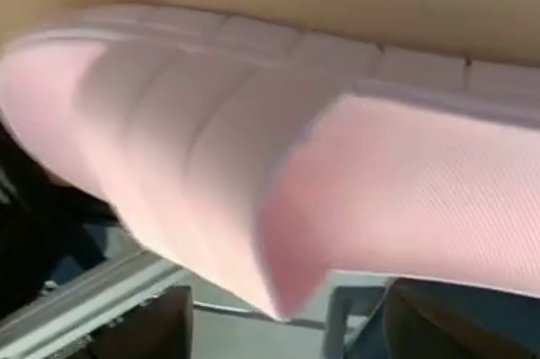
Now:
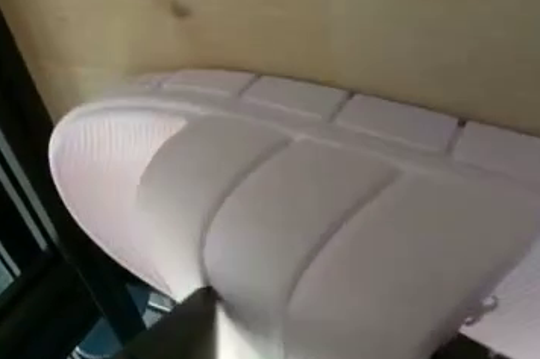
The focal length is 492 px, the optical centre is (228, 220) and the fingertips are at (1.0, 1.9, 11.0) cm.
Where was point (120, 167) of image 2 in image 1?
[54, 91]
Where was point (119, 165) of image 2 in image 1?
[52, 90]
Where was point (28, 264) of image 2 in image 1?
out of view
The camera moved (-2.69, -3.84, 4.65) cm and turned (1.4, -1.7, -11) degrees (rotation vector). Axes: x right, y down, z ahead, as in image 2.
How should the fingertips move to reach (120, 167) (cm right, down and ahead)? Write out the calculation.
Match in image 1: (54, 91)
Lens distortion: small
Without the rotation = (54, 91) rotated by (-1.4, 1.7, 11) degrees = (97, 76)
Shift in y = 76 - 167 = -91 px
Pixels from centre = 76 - 220 = -144 px
Depth = (focal length × move down - pixels from centre × move ahead) / shift = (492 × (-3.84) - (-144) × 4.65) / (-91) = (-1889.28 - (-669.6)) / (-91) = -1219.68 / (-91) = 13.4 cm
Right of the camera = (x - centre x) × depth / focal length = (120 - 228) × 13.4 / 492 = -2.9 cm
Down from the camera = (y - centre y) × depth / focal length = (167 - 220) × 13.4 / 492 = -1.4 cm
Offset = (right, down, depth) - fingertips = (-2.9, -1.4, 13.4) - (1.0, 1.9, 11.0) = (-3.9, -3.3, 2.4) cm
Between the fingers? no
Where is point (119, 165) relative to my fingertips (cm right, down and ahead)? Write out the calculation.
Match in image 1: (52, 90)
Lens distortion: small
Without the rotation = (52, 90) rotated by (-1.4, 1.7, 11) degrees = (96, 75)
Shift in y = 75 - 165 = -90 px
Pixels from centre = 75 - 220 = -145 px
Depth = (focal length × move down - pixels from centre × move ahead) / shift = (492 × (-3.84) - (-145) × 4.65) / (-90) = (-1889.28 - (-674.25)) / (-90) = -1215.03 / (-90) = 13.5 cm
Right of the camera = (x - centre x) × depth / focal length = (119 - 228) × 13.5 / 492 = -3.0 cm
Down from the camera = (y - centre y) × depth / focal length = (165 - 220) × 13.5 / 492 = -1.5 cm
Offset = (right, down, depth) - fingertips = (-3.0, -1.5, 13.5) - (1.0, 1.9, 11.0) = (-4.0, -3.4, 2.5) cm
Between the fingers? no
